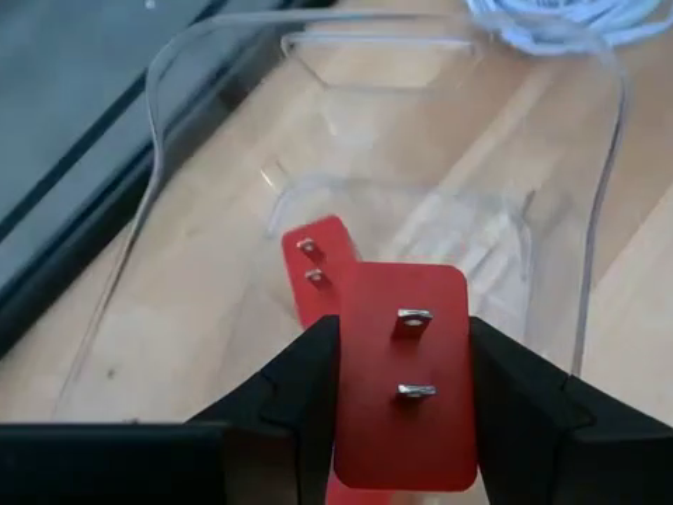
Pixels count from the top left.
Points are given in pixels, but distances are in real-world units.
Operator: how far point (x=335, y=431) from point (x=42, y=66)
Round it.
Robot: That's roughly 87 inches.
Operator: Give me the range from the camera to the red block @ (x=403, y=372). Round it.
Robot: I'd say 4 inches.
Operator: Which of these is closer to the viewer: point (x=335, y=431) or point (x=666, y=265)?
Robot: Looks like point (x=335, y=431).
Operator: From the camera, how far is point (x=380, y=470)? Round it.
Robot: Point (x=380, y=470) sits about 3 inches away.
